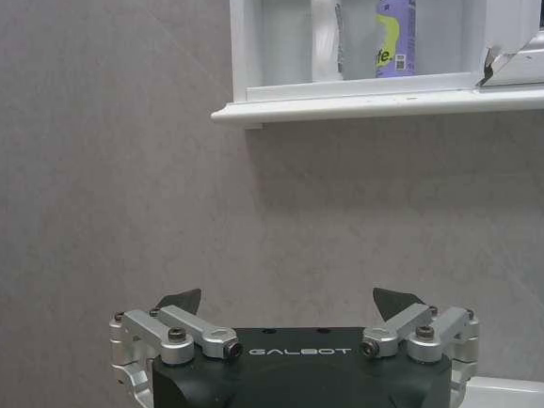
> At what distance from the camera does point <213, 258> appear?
About 59.2 cm.
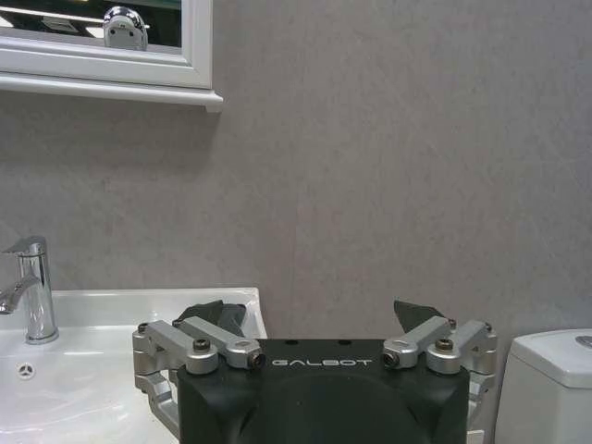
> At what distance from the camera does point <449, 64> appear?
About 74.2 cm.
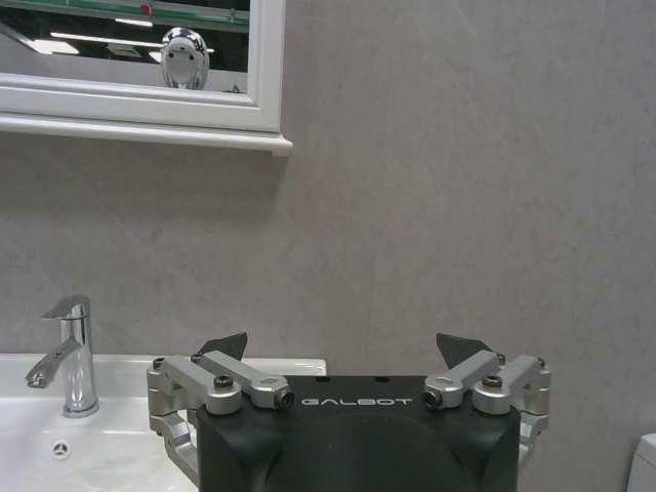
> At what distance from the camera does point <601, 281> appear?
About 73.5 cm.
